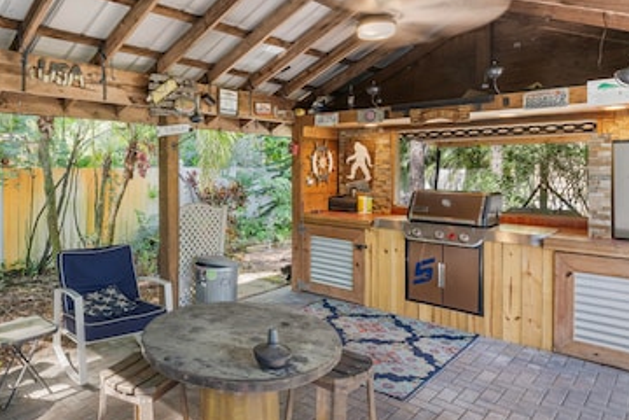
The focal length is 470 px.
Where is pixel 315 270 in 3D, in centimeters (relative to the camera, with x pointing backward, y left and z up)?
(-642, 5, -78)

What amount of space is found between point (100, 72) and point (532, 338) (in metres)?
4.80

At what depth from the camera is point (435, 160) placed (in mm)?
6676

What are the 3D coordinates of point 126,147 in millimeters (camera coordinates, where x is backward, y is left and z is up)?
(-6631, 2844, 934)

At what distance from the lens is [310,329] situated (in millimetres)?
2563

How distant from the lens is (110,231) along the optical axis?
669 cm

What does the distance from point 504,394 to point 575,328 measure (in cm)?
126

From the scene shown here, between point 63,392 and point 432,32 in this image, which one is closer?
point 63,392

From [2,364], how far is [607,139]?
5.99 meters

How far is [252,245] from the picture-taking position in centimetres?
955

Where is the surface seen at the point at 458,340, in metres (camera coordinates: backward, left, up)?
(-5.15, -1.34, -1.26)

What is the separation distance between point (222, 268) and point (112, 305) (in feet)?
5.32

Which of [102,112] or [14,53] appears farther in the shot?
[102,112]

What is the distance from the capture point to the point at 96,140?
21.3 ft

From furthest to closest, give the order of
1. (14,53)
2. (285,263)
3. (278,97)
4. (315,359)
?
1. (285,263)
2. (278,97)
3. (14,53)
4. (315,359)

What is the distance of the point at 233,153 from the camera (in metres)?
9.37

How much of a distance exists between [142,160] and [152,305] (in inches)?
123

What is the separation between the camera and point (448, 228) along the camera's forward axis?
17.5ft

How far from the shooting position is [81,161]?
21.2 ft

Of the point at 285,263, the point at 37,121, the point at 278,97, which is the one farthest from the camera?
the point at 285,263

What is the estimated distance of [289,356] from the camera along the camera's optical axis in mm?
2146

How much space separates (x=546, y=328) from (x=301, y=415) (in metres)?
2.74

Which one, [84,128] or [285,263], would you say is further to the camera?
[285,263]
